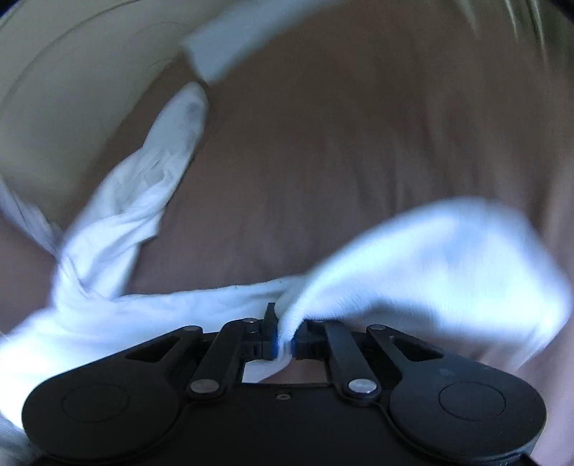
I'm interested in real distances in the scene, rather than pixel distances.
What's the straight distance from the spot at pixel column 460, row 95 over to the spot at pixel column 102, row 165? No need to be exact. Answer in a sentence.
Going straight from the spot at pixel column 460, row 95 to the spot at pixel column 102, row 165 covers 66cm.

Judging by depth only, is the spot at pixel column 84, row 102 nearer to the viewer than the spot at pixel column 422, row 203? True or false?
false

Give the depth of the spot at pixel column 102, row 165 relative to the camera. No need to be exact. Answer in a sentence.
From where the picture was taken, the spot at pixel column 102, row 165 is about 50cm away.

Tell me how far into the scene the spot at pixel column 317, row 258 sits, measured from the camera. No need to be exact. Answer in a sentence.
The z-distance from the camera to the spot at pixel column 317, row 258 is 18cm.

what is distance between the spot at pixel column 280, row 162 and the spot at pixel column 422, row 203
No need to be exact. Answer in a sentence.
Going straight from the spot at pixel column 280, row 162 to the spot at pixel column 422, row 203 covers 12cm.

